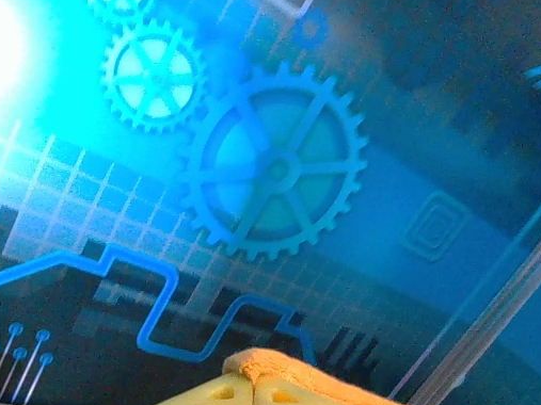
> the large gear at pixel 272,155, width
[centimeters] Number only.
27.3
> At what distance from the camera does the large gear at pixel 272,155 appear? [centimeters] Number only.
58.0
